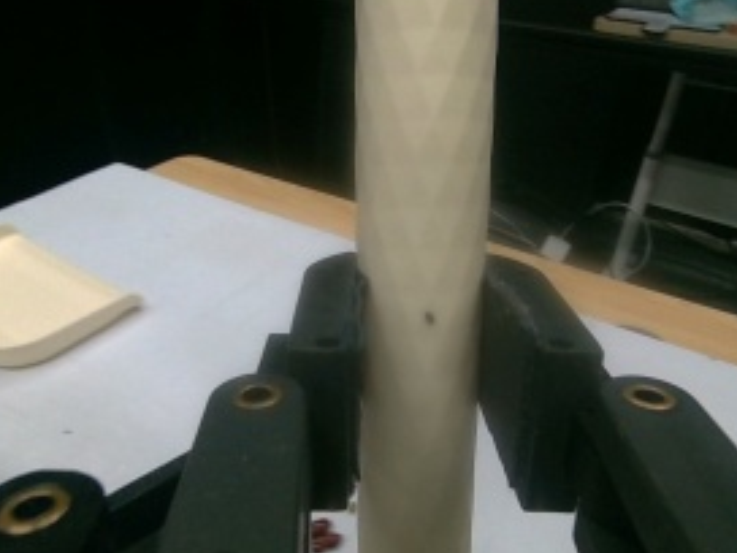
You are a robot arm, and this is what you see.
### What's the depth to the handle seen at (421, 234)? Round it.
About 9 centimetres.

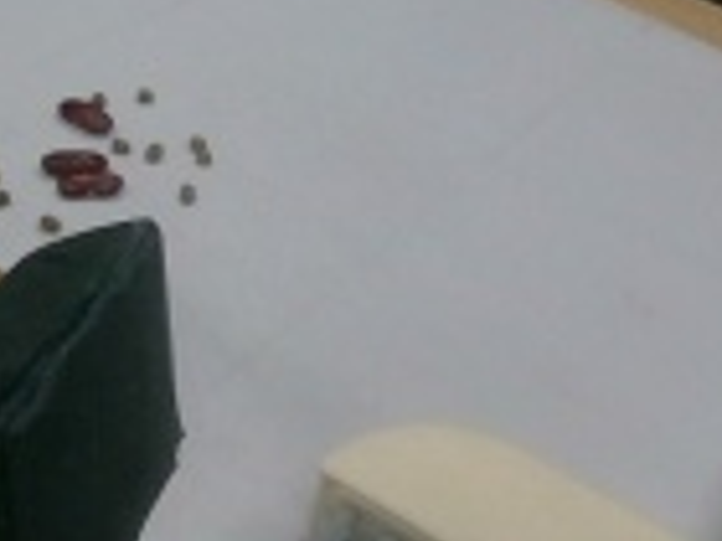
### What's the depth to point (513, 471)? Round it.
About 22 centimetres.

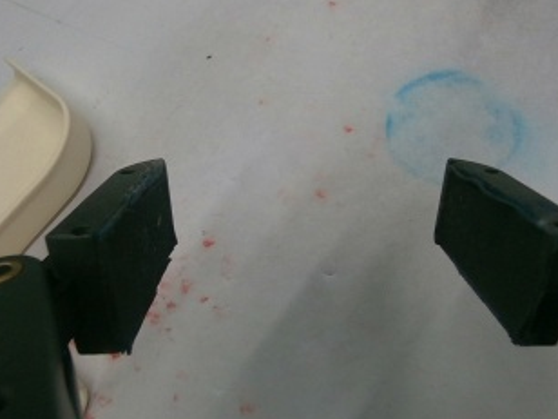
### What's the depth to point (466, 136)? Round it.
About 14 centimetres.

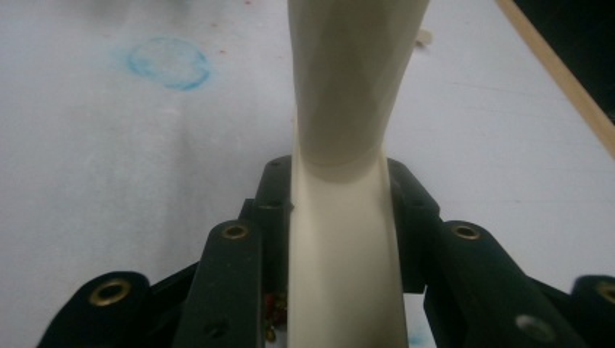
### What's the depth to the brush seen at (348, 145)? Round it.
About 9 centimetres.

